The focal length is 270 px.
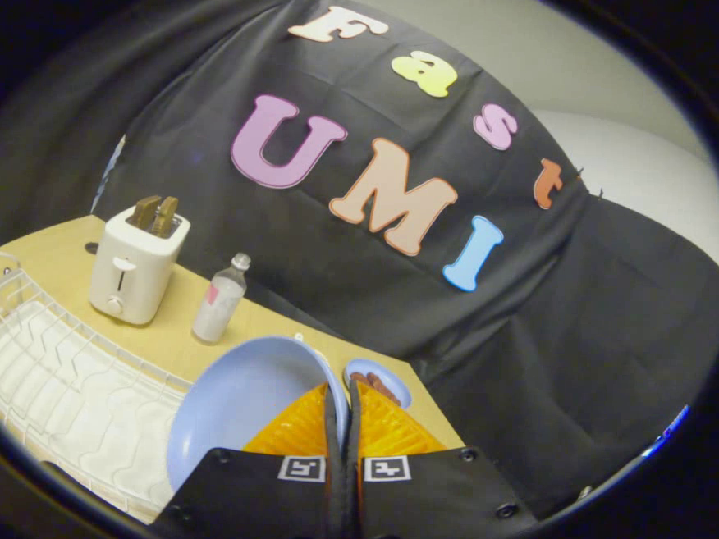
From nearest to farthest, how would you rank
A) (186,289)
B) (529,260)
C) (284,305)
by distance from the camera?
(186,289) < (284,305) < (529,260)

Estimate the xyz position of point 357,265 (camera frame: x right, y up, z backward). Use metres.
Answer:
(-0.006, 0.015, -0.865)

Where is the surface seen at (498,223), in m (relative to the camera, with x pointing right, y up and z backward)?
(0.552, 0.212, -0.953)

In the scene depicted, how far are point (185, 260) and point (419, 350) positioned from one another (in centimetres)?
92.6

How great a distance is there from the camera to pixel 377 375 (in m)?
0.680

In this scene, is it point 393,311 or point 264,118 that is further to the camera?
point 393,311

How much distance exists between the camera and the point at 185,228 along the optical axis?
1.516 ft

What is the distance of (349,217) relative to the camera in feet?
2.678

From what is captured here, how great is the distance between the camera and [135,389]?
23.3 cm

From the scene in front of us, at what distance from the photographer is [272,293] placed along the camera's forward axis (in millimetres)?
832

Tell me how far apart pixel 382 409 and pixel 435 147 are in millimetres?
937

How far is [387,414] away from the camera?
0.097 m

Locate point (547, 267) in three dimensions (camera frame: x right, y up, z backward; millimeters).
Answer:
(901, 19, -1062)

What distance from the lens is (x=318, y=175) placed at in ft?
2.487

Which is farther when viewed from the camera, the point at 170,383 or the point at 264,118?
the point at 264,118

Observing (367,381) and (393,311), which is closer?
(367,381)

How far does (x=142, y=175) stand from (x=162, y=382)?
77.2 cm

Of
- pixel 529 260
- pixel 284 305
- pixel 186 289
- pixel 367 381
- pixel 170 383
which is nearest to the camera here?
pixel 170 383

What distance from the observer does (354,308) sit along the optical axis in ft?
2.968

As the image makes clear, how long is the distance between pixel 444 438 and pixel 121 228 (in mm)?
877

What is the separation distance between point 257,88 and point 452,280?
40.62 inches

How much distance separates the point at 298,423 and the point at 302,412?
1.1 centimetres

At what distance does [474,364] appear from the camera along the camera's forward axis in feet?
3.614
